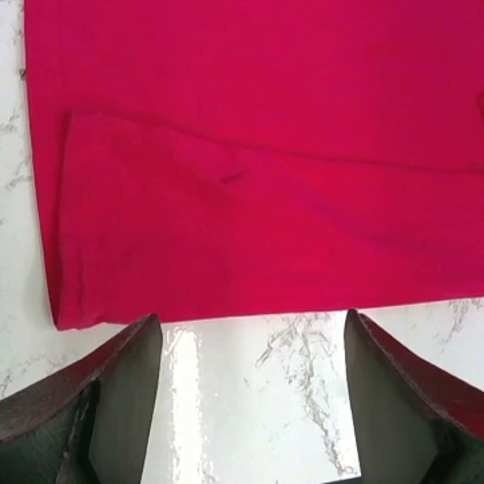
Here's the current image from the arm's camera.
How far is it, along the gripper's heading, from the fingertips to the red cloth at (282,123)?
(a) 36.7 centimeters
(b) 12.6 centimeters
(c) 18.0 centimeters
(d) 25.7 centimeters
(d) 25.7 centimeters
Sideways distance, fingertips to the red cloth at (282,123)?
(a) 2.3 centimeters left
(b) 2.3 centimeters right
(b) 2.3 centimeters right
